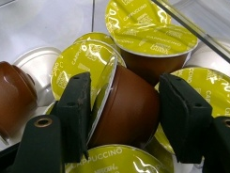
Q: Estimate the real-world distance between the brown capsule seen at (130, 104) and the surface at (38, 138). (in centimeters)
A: The estimated distance from the surface at (38, 138) to the brown capsule seen at (130, 104) is 4.2 centimeters.
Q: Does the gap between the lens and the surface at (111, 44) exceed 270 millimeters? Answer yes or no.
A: No
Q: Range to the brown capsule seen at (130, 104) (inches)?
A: Along the camera's viewing axis, the brown capsule seen at (130, 104) is 3.6 inches out.
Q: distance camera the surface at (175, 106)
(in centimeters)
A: Looking through the camera, the surface at (175, 106) is about 8.5 centimeters away.
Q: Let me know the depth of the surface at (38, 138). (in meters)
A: The surface at (38, 138) sits 0.063 meters from the camera.
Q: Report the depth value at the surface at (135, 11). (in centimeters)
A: The range from the camera to the surface at (135, 11) is 16.0 centimeters.
